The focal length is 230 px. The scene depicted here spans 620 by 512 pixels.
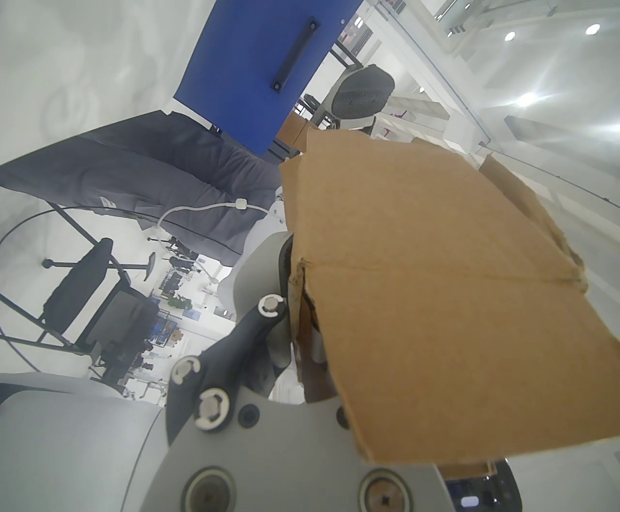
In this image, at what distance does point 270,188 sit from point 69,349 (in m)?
1.21

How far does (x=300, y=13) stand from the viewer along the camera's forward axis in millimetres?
382

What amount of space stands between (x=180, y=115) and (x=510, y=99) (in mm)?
6249

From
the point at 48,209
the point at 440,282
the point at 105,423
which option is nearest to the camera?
the point at 440,282

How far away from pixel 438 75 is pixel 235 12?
5.94 metres

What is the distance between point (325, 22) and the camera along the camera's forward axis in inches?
15.75

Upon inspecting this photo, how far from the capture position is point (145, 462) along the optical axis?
0.27 m

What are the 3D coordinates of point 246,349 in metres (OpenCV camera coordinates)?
(-0.017, 0.030, 0.073)

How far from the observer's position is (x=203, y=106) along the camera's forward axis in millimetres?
448

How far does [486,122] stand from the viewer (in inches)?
190.61

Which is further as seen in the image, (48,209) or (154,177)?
(48,209)

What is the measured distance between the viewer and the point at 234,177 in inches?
31.99

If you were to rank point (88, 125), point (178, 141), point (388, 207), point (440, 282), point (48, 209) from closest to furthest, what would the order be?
point (440, 282) < point (388, 207) < point (88, 125) < point (178, 141) < point (48, 209)

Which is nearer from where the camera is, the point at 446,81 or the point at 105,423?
the point at 105,423

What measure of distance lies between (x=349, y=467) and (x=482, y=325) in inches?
2.03

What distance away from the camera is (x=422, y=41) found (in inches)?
165.58

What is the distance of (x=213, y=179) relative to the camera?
2.613 feet

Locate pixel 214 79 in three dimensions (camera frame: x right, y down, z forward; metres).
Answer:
(-0.162, -0.329, 0.419)

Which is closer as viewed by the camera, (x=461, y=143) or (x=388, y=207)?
(x=388, y=207)

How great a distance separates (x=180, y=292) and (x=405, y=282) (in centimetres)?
575.8

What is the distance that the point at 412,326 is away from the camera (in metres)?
0.06

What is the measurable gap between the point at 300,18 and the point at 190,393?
0.56 meters

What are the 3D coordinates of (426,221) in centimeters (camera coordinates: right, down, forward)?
(4.9, -1.3, 8.9)
